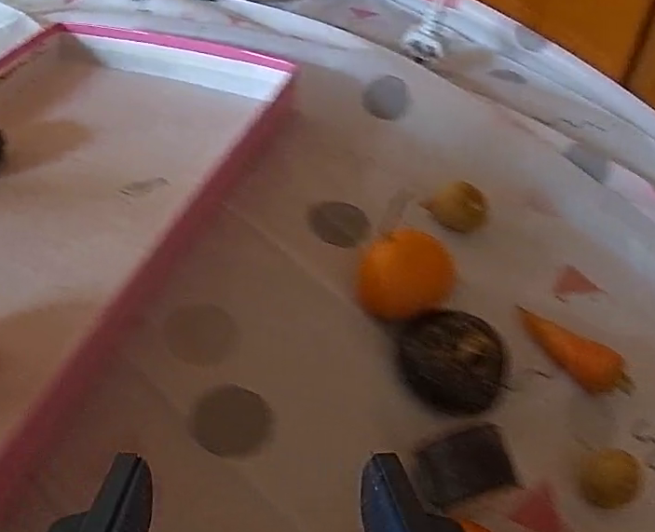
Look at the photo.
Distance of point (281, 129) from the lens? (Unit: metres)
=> Point (281, 129) sits about 0.333 m away.
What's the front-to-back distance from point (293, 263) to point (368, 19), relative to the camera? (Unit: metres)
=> Point (368, 19) is 0.199 m farther back.
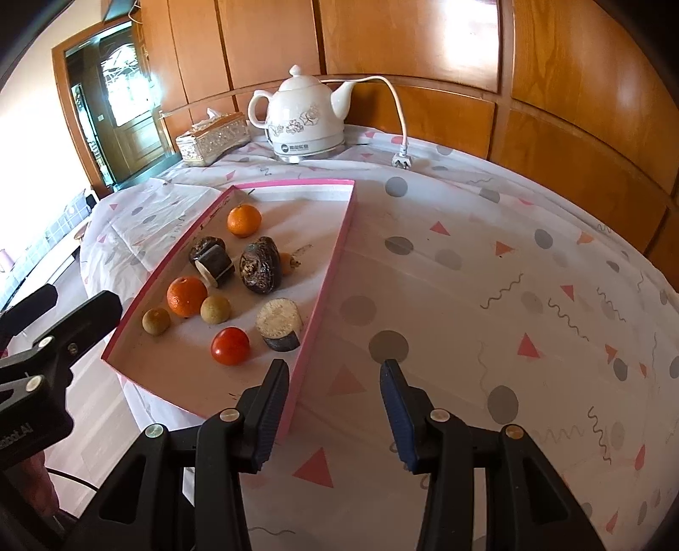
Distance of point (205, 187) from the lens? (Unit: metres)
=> Point (205, 187) sits about 0.413 m away.
